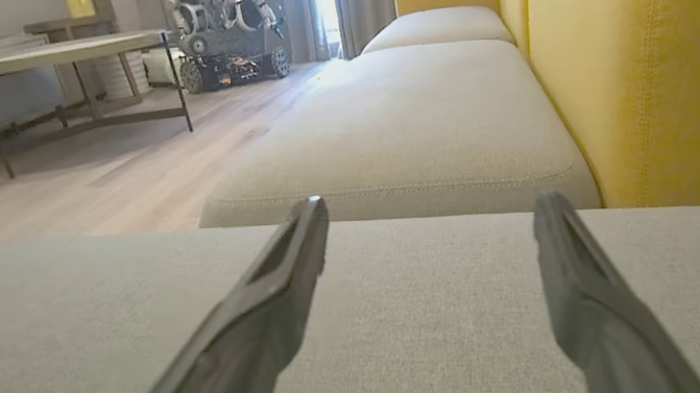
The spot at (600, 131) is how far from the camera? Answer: 0.647 metres
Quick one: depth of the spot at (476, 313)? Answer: 0.335 metres
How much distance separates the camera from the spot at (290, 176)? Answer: 0.744 metres
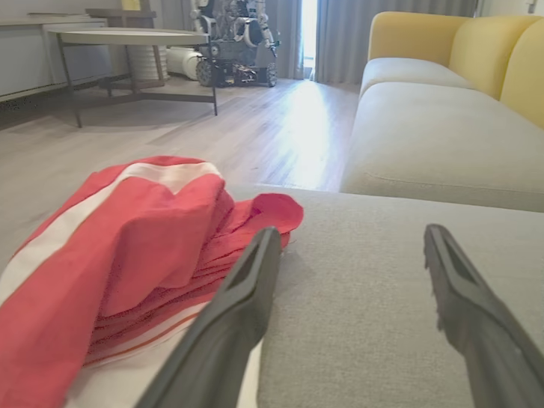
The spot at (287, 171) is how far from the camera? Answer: 1.565 metres
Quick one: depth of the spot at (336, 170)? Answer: 1.587 metres
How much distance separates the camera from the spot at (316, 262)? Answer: 0.352 metres
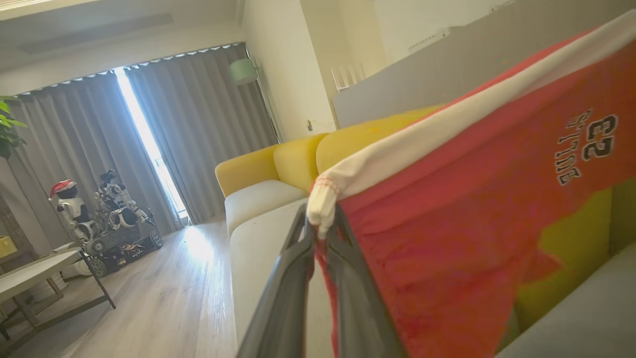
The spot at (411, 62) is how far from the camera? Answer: 0.964 metres
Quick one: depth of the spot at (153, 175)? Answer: 3.009 metres
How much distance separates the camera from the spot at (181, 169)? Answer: 3.120 metres
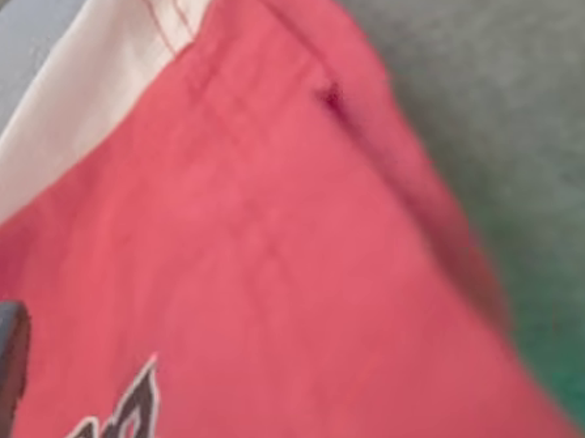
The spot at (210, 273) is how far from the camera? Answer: 0.101 metres
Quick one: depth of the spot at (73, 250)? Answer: 0.121 metres
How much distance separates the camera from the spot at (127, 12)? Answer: 0.126 metres
